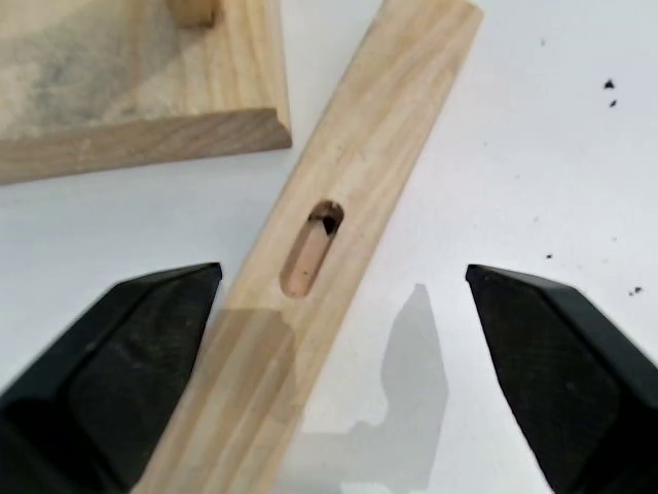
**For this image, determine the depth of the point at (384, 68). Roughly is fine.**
Along the camera's viewing axis, the point at (384, 68) is 11 cm out.

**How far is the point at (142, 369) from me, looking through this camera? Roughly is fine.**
The depth of the point at (142, 369) is 6 cm.

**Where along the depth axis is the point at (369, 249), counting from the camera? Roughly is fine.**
In camera coordinates, the point at (369, 249) has a depth of 10 cm.

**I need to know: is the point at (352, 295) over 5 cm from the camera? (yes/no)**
yes

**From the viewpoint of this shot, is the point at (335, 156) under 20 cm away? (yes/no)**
yes

